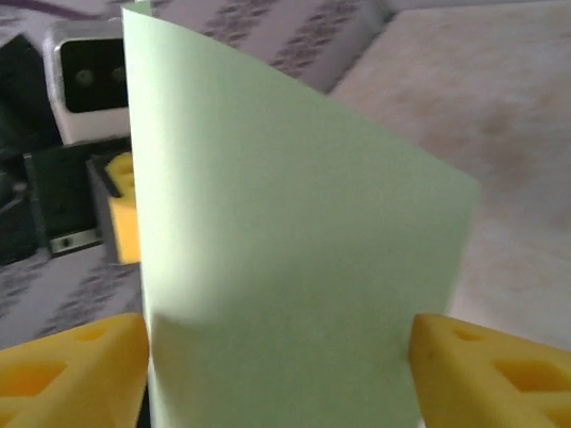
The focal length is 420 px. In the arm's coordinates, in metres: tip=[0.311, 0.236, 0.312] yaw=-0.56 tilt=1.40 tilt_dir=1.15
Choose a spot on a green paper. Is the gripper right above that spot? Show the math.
Green paper: at (302, 230)
Where the gripper would land: (280, 335)
Error right in the image ≈ 0.019 m
Error up in the image ≈ 0.009 m
Image right, in the arm's axes = (cos(yaw), sin(yaw)) = (cos(-0.56), sin(-0.56)) = (0.847, -0.531)
Image up, in the arm's axes = (-sin(yaw), cos(yaw)) = (0.531, 0.847)
Move = error right × image right + error up × image up = 0.019 × (0.847, -0.531) + 0.009 × (0.531, 0.847) = (0.021, -0.002) m
Target = tip + move = (0.311, 0.236) + (0.021, -0.002) = (0.332, 0.234) m
Length of the move = √(0.021² + (-0.002)²) = 0.021 m
Lined up (within 0.02 m)? 0.021 ≥ 0.02, so no
